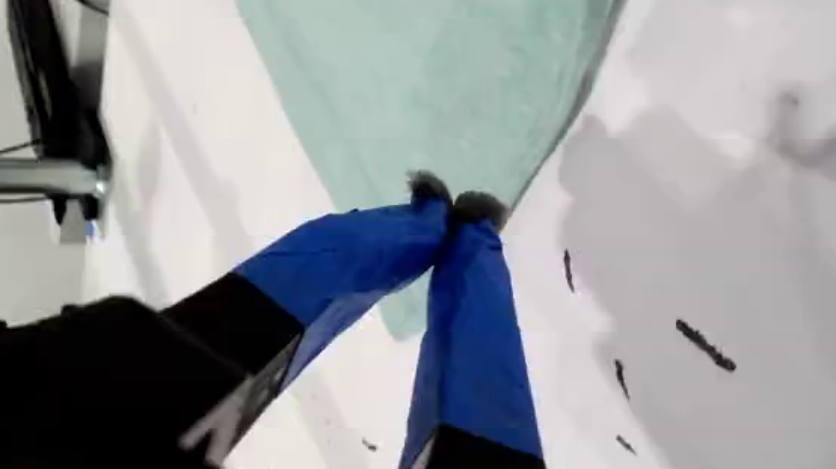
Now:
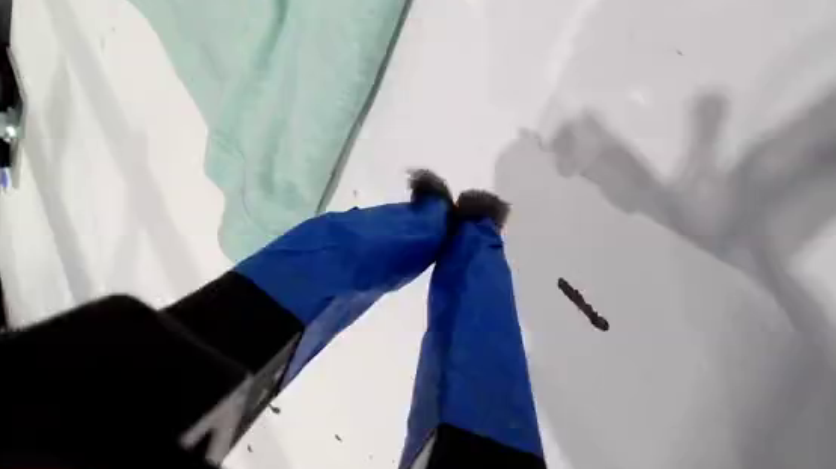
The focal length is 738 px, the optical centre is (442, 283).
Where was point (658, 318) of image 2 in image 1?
[792, 356]
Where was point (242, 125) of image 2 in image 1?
[341, 178]
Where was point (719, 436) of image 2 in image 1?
out of view
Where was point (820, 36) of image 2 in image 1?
out of view
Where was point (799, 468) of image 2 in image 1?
out of view
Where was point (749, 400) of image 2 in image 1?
out of view
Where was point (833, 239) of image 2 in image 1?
out of view
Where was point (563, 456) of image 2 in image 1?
out of view
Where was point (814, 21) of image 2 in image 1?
out of view
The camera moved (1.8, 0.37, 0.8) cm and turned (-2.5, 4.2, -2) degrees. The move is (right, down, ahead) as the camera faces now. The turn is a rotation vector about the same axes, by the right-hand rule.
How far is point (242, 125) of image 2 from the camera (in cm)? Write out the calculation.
Match in image 1: (341, 178)
Lens distortion: small
Without the rotation = (341, 178) rotated by (2.5, -4.2, 2) degrees = (289, 139)
Shift in x = 289 − 242 = 47 px
Pixels from centre = 289 − 442 = -153 px
Depth = (focal length × move right − pixels from centre × move ahead) / shift = (738 × 1.8 − (-153) × 0.8) / 47 = (1328.4 − (-122.4)) / 47 = 1450.8 / 47 = 30.9 cm
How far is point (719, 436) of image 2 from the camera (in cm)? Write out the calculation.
Match in image 1: out of view, so can't triangulate
Depth ≈ 16.8 cm
